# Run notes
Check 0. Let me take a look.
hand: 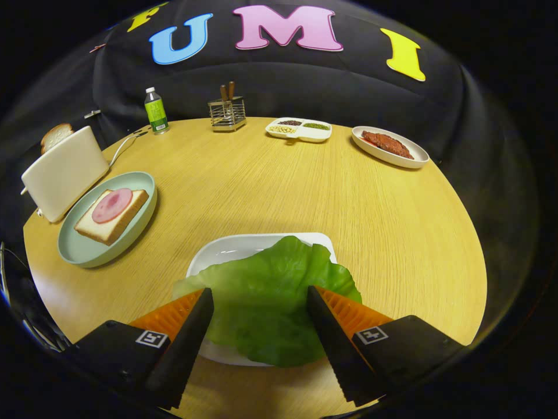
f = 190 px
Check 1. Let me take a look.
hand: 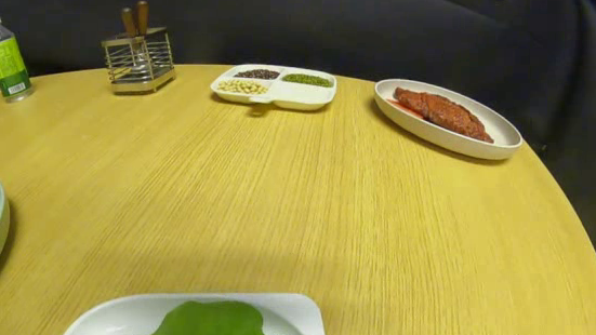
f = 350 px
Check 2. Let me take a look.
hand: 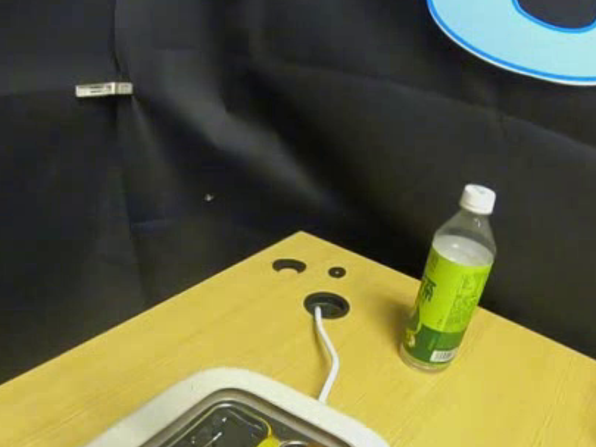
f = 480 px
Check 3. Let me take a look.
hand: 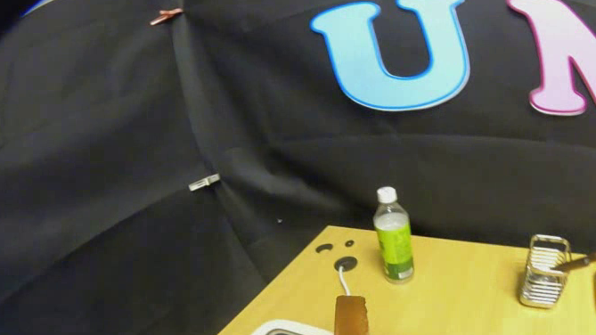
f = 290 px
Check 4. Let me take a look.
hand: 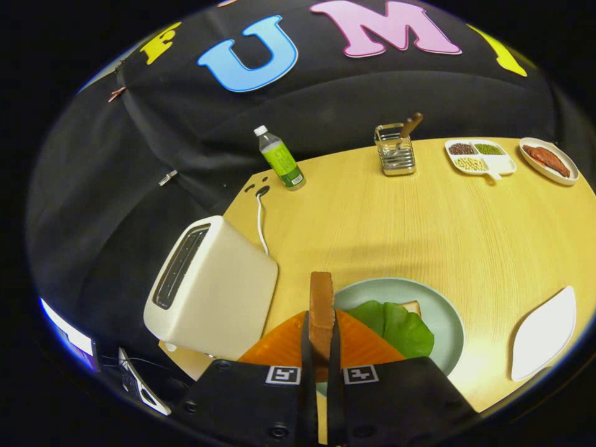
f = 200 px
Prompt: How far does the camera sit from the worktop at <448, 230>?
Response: 10.0 in

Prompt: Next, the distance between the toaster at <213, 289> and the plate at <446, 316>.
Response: 11.0 in

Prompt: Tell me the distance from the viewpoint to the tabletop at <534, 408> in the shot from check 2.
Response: 16.6 in

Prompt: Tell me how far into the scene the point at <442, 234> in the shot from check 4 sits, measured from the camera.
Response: 10.1 in

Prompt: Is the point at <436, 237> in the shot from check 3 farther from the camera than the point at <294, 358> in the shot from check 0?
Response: Yep

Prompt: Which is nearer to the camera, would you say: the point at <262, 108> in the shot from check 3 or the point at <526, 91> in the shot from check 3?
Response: The point at <526, 91> in the shot from check 3

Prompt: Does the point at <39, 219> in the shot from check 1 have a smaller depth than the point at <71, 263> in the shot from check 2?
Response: Yep

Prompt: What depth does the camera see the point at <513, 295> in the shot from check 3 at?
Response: 14.1 in

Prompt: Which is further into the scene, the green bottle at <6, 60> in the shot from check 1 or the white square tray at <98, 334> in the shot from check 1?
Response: The green bottle

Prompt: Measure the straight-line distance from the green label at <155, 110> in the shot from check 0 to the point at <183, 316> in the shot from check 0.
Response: 27.2 in

